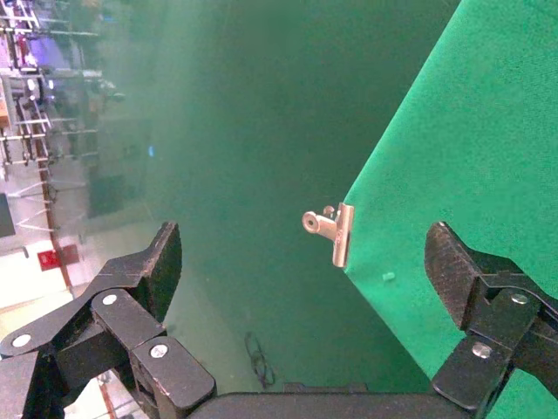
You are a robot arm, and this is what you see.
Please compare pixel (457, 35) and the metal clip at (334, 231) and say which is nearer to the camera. pixel (457, 35)
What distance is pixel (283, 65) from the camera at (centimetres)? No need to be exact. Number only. 45
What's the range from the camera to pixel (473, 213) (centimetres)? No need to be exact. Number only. 31
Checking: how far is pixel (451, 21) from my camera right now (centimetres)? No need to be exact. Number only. 29
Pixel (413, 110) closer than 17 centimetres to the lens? no
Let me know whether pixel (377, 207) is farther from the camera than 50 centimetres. no
